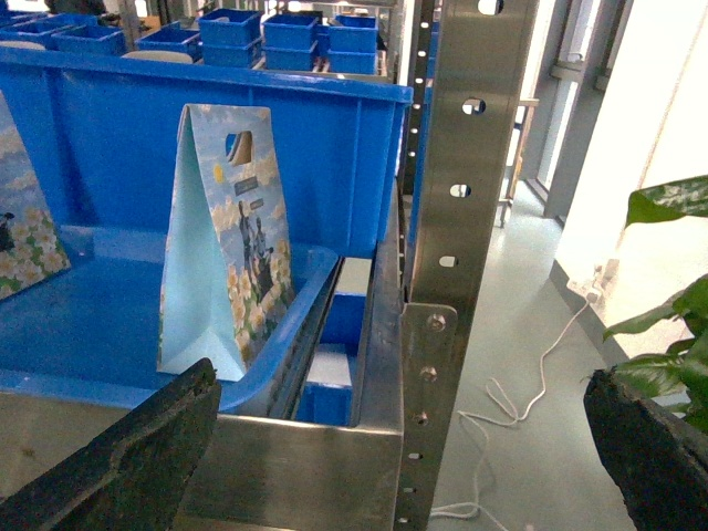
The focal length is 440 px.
Question: For the log: distance between pixel (x=111, y=279) and pixel (x=195, y=249)? I need it in meters. Digits only.
Answer: 0.209

Question: What depth does the camera see pixel (x=195, y=249) at? I need it in meters. Digits only.
Answer: 0.242

Question: Distance between pixel (x=186, y=206) and pixel (x=474, y=260) please
I need it in meters. Digits only.
Answer: 0.181

Question: What's the depth of pixel (x=474, y=260) in this frame? I need it in meters. Digits only.
Answer: 0.298

Question: the depth at pixel (x=509, y=401)? I need it in meters. Digits only.
Answer: 1.400

Question: Next, the distance between pixel (x=301, y=96) and pixel (x=240, y=277). I need it in meters. Digits only.
Answer: 0.210

Question: Estimate how far from the lens pixel (x=111, y=279) is. I need it in meters. Digits only.
Answer: 0.400

